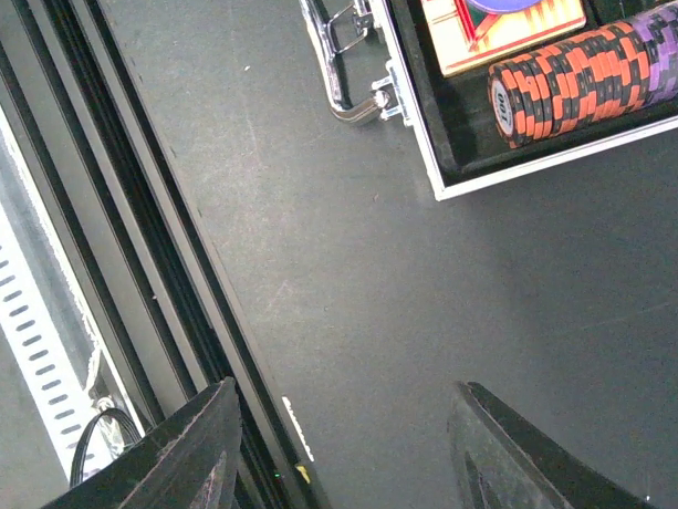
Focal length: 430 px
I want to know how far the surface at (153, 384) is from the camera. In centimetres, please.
Somewhere near 27.6 centimetres.

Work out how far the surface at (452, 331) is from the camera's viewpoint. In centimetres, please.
Approximately 24.1 centimetres.

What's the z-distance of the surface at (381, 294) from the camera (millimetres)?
247 millimetres, roughly.

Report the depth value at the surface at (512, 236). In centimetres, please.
The depth is 23.1 centimetres.

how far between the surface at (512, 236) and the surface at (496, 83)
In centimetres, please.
Somewhere around 7.9 centimetres.

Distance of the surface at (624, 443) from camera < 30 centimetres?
yes

